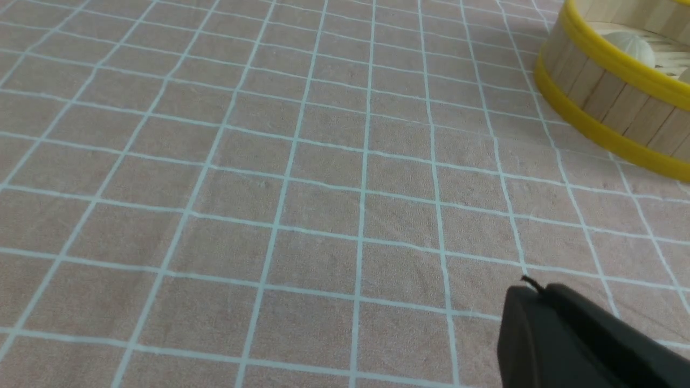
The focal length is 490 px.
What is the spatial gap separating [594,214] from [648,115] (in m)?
0.09

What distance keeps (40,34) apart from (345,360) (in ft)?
1.10

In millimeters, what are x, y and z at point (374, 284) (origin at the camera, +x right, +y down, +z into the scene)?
(14, 45, 261)

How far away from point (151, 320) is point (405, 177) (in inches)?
7.05

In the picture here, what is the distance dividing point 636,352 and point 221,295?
0.626 feet

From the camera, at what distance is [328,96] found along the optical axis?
1.240ft

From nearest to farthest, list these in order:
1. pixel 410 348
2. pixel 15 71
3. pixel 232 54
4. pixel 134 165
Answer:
pixel 410 348
pixel 134 165
pixel 15 71
pixel 232 54

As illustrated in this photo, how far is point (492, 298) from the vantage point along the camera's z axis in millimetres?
269

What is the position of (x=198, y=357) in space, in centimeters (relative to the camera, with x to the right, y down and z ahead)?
(-6.7, 7.0, 21.7)

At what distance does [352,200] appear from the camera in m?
0.30

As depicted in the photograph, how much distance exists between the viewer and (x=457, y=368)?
236 millimetres

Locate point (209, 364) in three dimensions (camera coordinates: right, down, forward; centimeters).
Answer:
(-6.1, 7.2, 21.5)

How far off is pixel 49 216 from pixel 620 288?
12.69 inches

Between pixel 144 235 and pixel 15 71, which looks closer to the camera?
pixel 144 235

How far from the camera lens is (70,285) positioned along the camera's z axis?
0.23 meters

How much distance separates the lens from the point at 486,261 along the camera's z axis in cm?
28.7

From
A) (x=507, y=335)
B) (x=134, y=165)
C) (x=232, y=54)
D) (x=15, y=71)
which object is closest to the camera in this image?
(x=507, y=335)

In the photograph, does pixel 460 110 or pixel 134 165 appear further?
pixel 460 110

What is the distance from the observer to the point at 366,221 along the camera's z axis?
29.3 cm

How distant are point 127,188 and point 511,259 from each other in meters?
0.23

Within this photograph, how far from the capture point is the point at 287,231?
0.28m

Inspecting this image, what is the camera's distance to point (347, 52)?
0.43 meters

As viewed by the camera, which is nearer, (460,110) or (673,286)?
(673,286)
